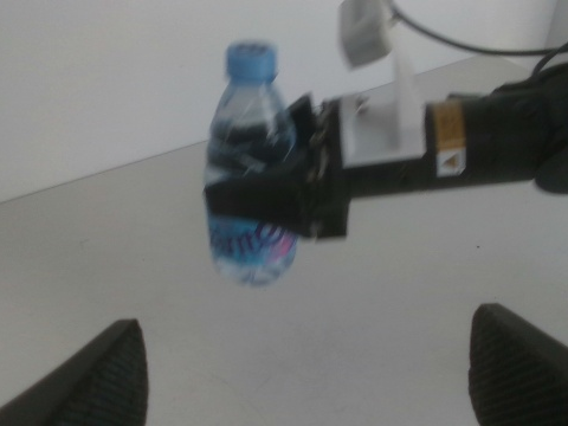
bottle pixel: (253, 130)
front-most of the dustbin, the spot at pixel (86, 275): not visible
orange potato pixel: no orange potato visible
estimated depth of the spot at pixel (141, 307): 51 cm
